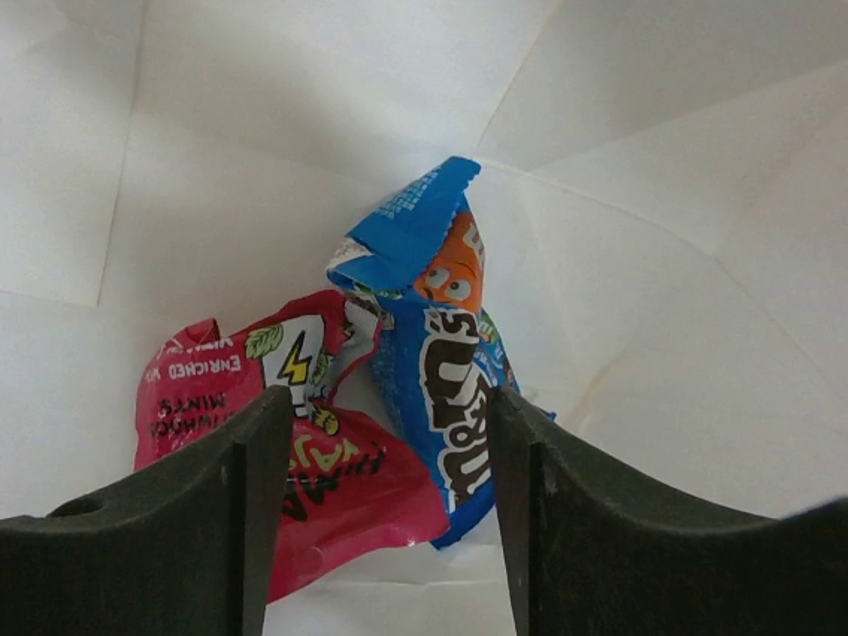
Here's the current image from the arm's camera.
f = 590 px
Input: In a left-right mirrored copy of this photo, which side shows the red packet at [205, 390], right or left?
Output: right
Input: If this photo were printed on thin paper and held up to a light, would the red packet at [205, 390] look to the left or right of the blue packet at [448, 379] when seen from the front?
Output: left
